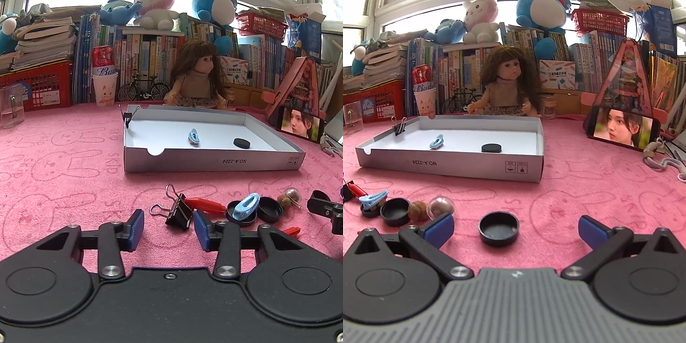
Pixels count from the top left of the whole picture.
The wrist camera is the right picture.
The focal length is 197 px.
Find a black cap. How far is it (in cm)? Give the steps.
Pixel: (498, 232)
Edge pixels: (478, 229), (519, 229)
Size in the image = 519 - 478 = 41 px
True size: about 3.4 cm
Distance = focal length * true size / size in the image = 197 * 3.4 / 41 = 16.3 cm
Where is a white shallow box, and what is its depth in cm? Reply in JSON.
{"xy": [448, 166], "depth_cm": 24.0}
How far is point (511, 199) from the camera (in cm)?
21.2
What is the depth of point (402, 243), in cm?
7.4
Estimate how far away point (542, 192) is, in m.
0.223
